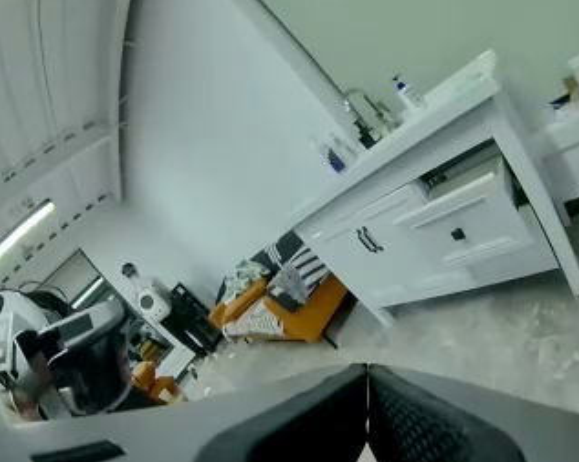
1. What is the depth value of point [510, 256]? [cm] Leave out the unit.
67.9
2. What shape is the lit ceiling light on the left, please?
It is a long, straight, narrow bar.
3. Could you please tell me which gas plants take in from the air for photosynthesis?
Plants take in carbon dioxide for photosynthesis.
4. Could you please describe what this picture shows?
It is a tilted view of a bright room with a white cabinet that has a sink faucet and an open drawer, an orange sofa with cushions and throws, robotic equipment on the left, and black gripper fingers at the bottom.
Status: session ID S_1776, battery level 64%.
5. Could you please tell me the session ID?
The session ID is S_1776.
